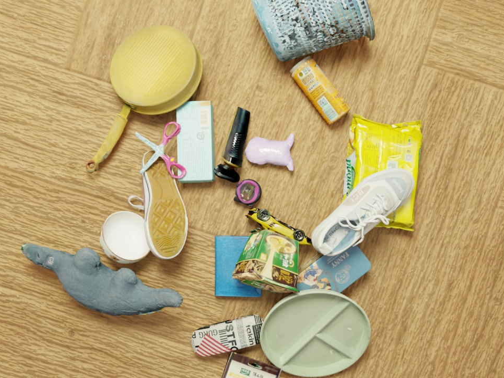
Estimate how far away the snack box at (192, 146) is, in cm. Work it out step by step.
Opposite edges: (193, 100), (196, 183)
True span parallel to the image plane ≈ 17.8 cm
Apparent span = √((196 - 193)² + (183 - 100)²) = 83 px
Focal length ≈ 480 px
Distance = focal length × true span / apparent span = 480 × 17.8 / 83 = 102.9 cm
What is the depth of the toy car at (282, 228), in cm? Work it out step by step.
Opposite edges: (249, 209), (310, 244)
True span parallel to the image plane ≈ 14.9 cm
Apparent span = √((310 - 249)² + (244 - 209)²) = 70 px
Distance = focal length × true span / apparent span = 480 × 14.9 / 70 = 102.2 cm
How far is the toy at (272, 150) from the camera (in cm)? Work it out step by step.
Opposite edges: (244, 152), (290, 152)
True span parallel to the image plane ≈ 9.9 cm
Apparent span = 290 - 244 = 46 px
Distance = focal length × true span / apparent span = 480 × 9.9 / 46 = 103.3 cm
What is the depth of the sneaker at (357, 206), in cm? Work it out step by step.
Opposite edges: (406, 170), (323, 255)
True span parallel to the image plane ≈ 23.3 cm
Apparent span = √((406 - 323)² + (255 - 170)²) = 119 px
Distance = focal length × true span / apparent span = 480 × 23.3 / 119 = 94.0 cm
